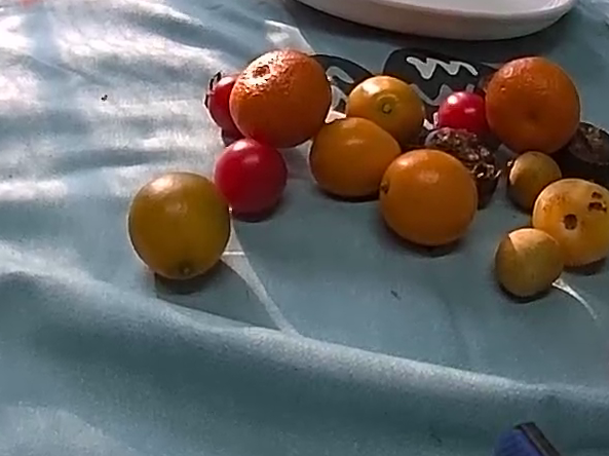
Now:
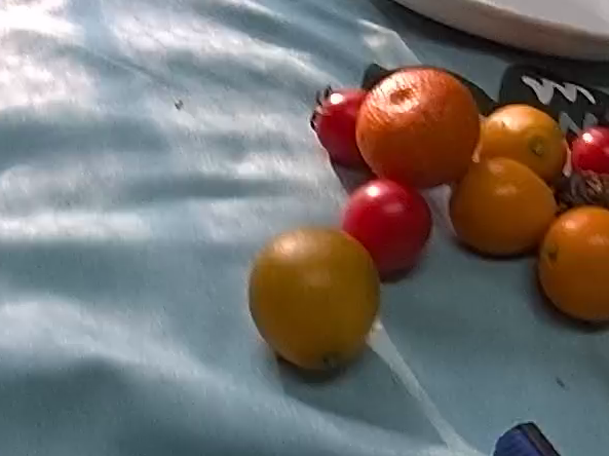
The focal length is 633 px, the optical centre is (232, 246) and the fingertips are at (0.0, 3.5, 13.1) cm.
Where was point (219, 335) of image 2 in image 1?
[113, 263]
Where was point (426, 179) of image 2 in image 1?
[284, 137]
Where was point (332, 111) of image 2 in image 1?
[218, 91]
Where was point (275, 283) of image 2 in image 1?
[144, 214]
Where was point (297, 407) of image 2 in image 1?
[157, 303]
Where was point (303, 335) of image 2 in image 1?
[163, 250]
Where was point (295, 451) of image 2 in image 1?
[147, 331]
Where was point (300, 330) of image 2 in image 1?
[160, 246]
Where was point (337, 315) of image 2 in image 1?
[188, 235]
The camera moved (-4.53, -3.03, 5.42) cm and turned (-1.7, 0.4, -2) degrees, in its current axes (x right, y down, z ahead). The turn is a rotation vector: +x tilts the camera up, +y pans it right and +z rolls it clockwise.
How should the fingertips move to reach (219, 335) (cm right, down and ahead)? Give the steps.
Match in image 1: (113, 263)
Lens distortion: small
Without the rotation = (113, 263) rotated by (1.7, -0.4, 2) degrees = (108, 240)
Disparity in x = 108 - 219 = -111 px
Pixels from centre = 108 - 232 = -124 px
Depth = (focal length * move right - pixels from centre * move ahead) / disparity = (633 * (-4.53) - (-124) * 5.42) / (-111) = (-2867.49 - (-672.08)) / (-111) = -2195.41 / (-111) = 19.8 cm
Right of the camera = (x - centre x) * depth / focal length = (219 - 232) * 19.8 / 633 = -0.4 cm
Down from the camera = (y - centre y) * depth / focal length = (335 - 246) * 19.8 / 633 = 2.8 cm
Offset = (right, down, depth) - fingertips = (-0.4, 2.8, 19.8) - (0.0, 3.5, 13.1) = (-0.4, -0.7, 6.7) cm
Between the fingers? no
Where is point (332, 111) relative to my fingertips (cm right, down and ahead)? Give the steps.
Match in image 1: (218, 91)
Lens distortion: small
Without the rotation = (218, 91) rotated by (1.7, -0.4, 2) degrees = (219, 70)
Disparity in x = 219 - 332 = -113 px
Pixels from centre = 219 - 232 = -13 px
Depth = (focal length * move right - pixels from centre * move ahead) / disparity = (633 * (-4.53) - (-13) * 5.42) / (-113) = (-2867.49 - (-70.46)) / (-113) = -2797.03 / (-113) = 24.8 cm
Right of the camera = (x - centre x) * depth / focal length = (332 - 232) * 24.8 / 633 = 3.9 cm
Down from the camera = (y - centre y) * depth / focal length = (111 - 246) * 24.8 / 633 = -5.3 cm
Offset = (right, down, depth) - fingertips = (3.9, -5.3, 24.8) - (0.0, 3.5, 13.1) = (3.9, -8.8, 11.7) cm
Between the fingers? no
